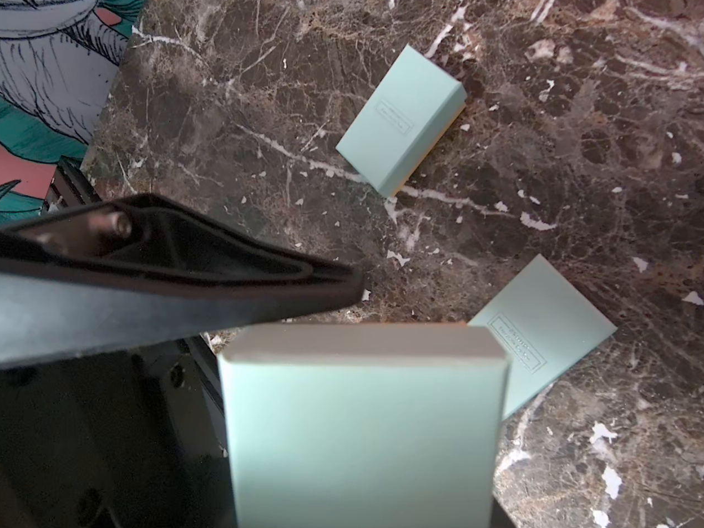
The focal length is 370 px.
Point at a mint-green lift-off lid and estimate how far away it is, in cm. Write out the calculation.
Location: (408, 115)
Edge pixels: (368, 100), (432, 147)
Size in pixels = √((432 - 368)² + (147 - 100)²) = 79 px
True size ≈ 5.5 cm
Depth = focal length · true size / size in pixels = 370 · 5.5 / 79 = 25.8 cm
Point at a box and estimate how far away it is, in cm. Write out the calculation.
Location: (363, 410)
Edge pixels: (232, 473), (492, 473)
Size in pixels = 492 - 232 = 260 px
True size ≈ 5.0 cm
Depth = focal length · true size / size in pixels = 370 · 5.0 / 260 = 7.1 cm
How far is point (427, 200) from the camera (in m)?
0.27
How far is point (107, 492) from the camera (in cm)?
10.5
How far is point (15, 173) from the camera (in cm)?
54.1
